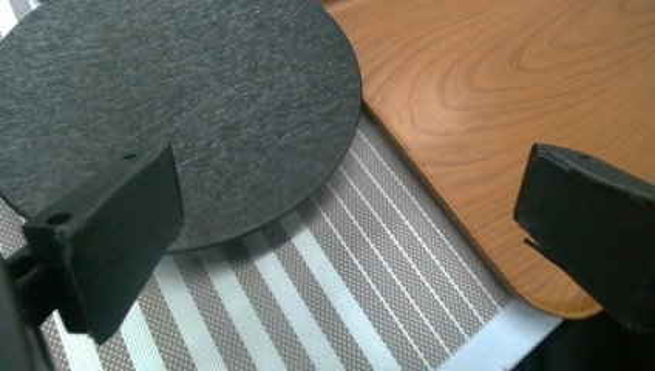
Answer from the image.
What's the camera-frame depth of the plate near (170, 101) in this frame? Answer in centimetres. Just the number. 19.9
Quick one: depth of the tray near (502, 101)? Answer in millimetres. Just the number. 233
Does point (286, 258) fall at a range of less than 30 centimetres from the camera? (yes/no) yes
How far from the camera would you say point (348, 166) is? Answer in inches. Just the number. 8.1
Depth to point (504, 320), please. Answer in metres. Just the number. 0.174
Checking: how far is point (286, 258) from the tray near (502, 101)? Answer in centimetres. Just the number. 18.2
